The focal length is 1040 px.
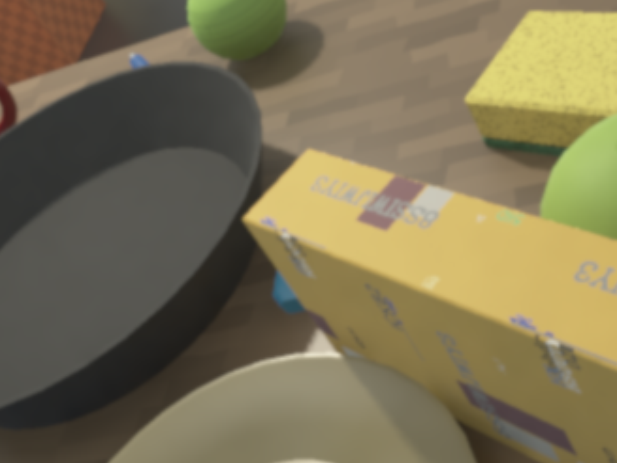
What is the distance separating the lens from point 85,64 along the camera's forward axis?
751 mm

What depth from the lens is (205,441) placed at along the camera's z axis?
42.0cm

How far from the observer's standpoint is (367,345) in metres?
0.391

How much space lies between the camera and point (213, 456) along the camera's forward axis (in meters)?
0.417

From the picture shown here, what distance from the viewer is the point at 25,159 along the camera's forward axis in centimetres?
62.6

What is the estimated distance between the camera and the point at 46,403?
1.490 ft

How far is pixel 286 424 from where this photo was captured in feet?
1.345

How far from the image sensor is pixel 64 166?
0.628 m
